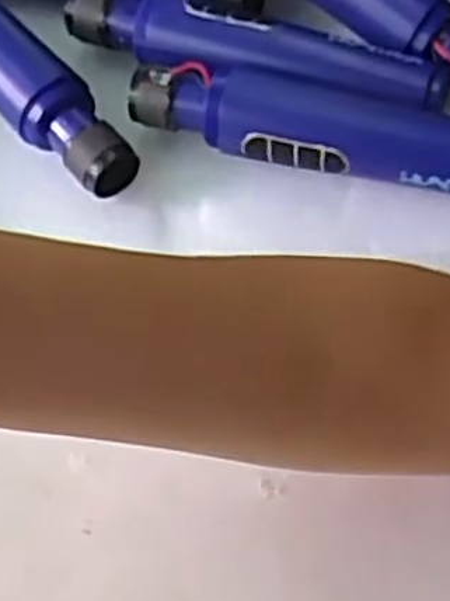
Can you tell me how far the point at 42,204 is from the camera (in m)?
0.45

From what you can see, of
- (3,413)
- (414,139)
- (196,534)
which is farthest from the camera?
(414,139)

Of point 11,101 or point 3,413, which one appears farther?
point 11,101

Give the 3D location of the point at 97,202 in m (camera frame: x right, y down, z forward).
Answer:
(-0.059, -0.045, 0.443)

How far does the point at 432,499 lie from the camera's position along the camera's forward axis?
36.5 centimetres

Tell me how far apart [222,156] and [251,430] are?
184 millimetres

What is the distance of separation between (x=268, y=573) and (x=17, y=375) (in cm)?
15.4

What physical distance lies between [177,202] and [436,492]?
0.598 feet

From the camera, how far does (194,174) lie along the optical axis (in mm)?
452

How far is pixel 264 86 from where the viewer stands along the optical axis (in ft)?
1.41

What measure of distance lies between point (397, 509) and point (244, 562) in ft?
0.21

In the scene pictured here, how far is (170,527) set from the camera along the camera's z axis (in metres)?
0.38

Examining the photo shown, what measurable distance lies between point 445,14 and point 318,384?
0.769ft

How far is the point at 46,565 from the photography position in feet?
1.23

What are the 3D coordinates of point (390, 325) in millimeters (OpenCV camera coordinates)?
(55, 8, 306)

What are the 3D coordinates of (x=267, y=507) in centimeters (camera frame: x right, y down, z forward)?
(1.7, 8.4, 37.5)

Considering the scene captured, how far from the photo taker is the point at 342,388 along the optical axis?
29.9 cm

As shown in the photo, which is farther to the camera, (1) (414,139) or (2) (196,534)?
(1) (414,139)

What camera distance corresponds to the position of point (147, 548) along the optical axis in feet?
1.23

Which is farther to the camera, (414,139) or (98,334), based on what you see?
(414,139)

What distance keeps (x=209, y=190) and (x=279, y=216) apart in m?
0.04

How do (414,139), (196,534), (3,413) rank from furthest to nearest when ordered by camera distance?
(414,139)
(196,534)
(3,413)

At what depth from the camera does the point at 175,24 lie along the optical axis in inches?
18.30
